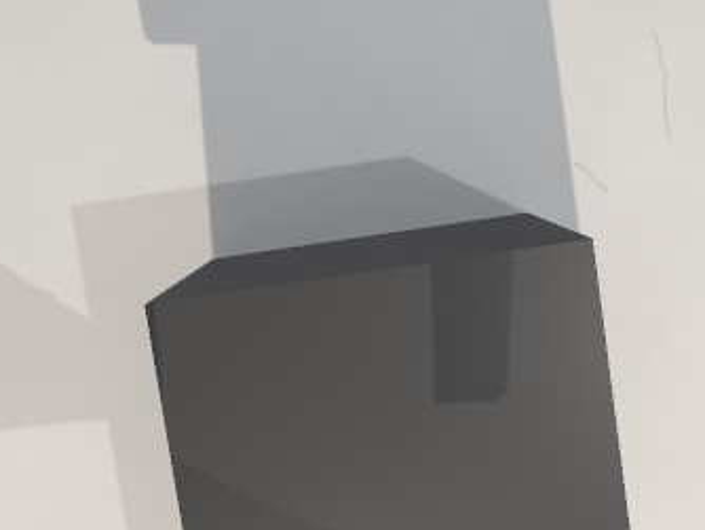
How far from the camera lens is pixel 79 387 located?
188 mm

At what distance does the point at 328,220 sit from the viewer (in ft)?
0.60

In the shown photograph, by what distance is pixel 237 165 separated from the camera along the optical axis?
0.603 ft

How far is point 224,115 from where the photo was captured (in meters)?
0.18

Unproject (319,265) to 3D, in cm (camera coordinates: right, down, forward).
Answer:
(-0.4, 0.0, 14.7)

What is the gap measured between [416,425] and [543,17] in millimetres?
83

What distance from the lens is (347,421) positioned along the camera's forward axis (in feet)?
0.43

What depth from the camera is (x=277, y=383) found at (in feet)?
0.43

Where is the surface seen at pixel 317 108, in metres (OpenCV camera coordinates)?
(-0.006, -0.027, 0.182)

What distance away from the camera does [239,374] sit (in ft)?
0.43

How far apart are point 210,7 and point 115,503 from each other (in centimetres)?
8.8

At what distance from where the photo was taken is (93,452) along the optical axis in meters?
0.19

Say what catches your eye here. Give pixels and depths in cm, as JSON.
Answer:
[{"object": "cube", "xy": [397, 469], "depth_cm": 13.2}]
